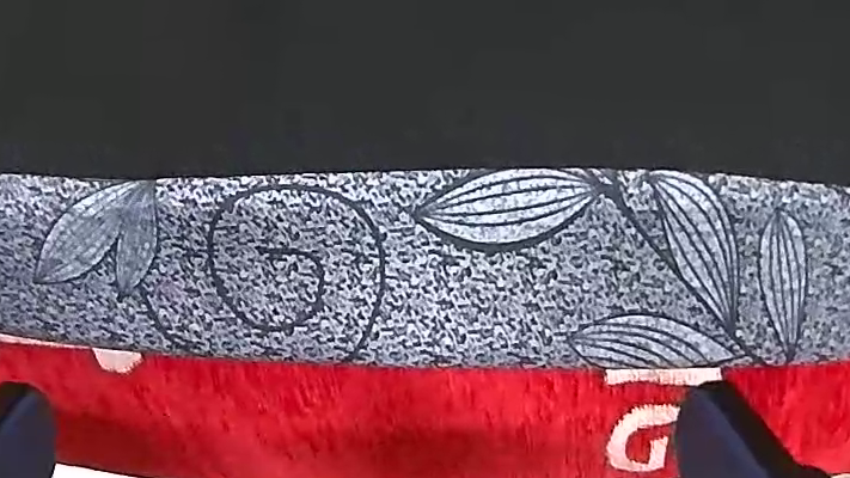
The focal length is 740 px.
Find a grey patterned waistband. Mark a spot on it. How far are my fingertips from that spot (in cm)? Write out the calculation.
Where the fingertips would meet: pixel (380, 385), depth ≈ 12.9 cm
Grey patterned waistband: pixel (444, 268), depth ≈ 21.8 cm
Ahead = object depth − fingertip depth = 21.8 − 12.9 = 8.9 cm
Right of the fingertips ≈ 2.0 cm
Down from the fingertips ≈ -1.1 cm
Straight-line distance = √(ahead² + right² + down²) = √(8.9² + 2.0² + (-1.1)²) = 9.2 cm
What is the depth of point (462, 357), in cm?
22.0
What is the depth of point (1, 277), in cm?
22.6
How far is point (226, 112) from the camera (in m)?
0.213
